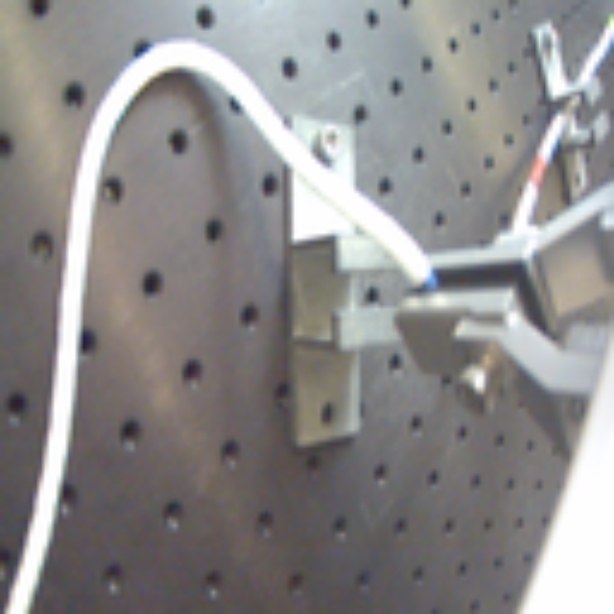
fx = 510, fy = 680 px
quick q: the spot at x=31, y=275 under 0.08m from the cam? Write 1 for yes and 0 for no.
0
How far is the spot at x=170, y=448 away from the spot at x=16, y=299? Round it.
0.06m.
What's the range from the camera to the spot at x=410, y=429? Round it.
0.21m.
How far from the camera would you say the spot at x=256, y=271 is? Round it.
0.17m.
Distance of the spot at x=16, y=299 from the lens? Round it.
0.12m.
